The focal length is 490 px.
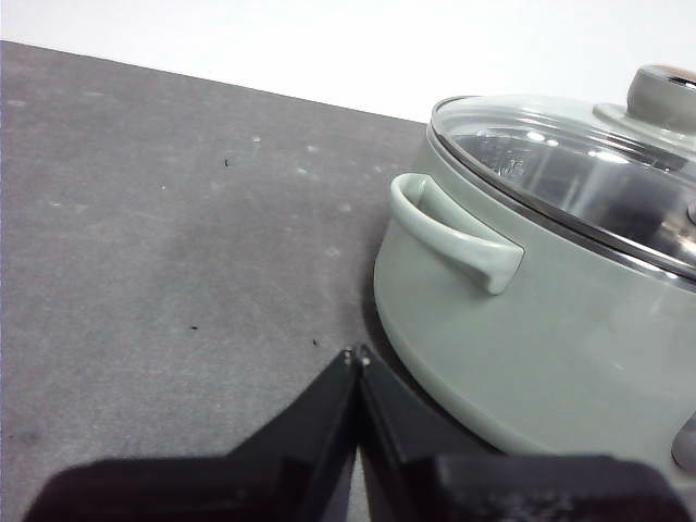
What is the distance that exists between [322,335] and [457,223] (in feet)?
0.42

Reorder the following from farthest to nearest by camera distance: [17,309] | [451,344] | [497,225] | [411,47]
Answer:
[411,47], [17,309], [451,344], [497,225]

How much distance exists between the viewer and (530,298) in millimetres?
212

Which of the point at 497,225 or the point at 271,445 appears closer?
the point at 271,445

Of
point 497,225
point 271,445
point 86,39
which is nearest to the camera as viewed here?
point 271,445

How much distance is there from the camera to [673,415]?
8.10 inches

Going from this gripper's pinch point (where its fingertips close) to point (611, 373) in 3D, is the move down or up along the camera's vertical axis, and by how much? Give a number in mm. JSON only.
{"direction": "down", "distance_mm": 19}

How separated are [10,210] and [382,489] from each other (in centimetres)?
36.8

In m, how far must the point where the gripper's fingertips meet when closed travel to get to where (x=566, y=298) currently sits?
0.11

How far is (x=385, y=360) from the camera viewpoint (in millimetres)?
311

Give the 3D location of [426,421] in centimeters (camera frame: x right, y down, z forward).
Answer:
(1.3, 2.9, 9.0)

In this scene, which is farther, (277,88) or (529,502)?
(277,88)

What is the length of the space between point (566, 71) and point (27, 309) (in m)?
0.82

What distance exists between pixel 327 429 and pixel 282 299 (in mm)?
255

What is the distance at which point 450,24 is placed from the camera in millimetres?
740

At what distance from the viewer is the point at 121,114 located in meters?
0.54

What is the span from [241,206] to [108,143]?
0.16 m

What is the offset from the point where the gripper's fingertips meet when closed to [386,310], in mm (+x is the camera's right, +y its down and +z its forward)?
(19, 3, 164)

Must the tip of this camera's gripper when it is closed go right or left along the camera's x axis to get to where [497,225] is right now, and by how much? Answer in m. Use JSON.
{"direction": "right", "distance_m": 0.062}

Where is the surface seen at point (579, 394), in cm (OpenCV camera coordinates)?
(9.7, 5.8, 21.5)

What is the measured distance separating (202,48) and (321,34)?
0.555 ft

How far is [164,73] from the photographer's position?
27.37 inches

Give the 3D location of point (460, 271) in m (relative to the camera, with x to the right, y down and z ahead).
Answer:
(0.049, 0.005, 0.229)

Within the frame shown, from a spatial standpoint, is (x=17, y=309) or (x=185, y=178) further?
(x=185, y=178)

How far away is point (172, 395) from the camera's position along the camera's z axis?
254 mm

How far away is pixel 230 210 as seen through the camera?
42.1 cm

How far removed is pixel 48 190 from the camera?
14.99 inches
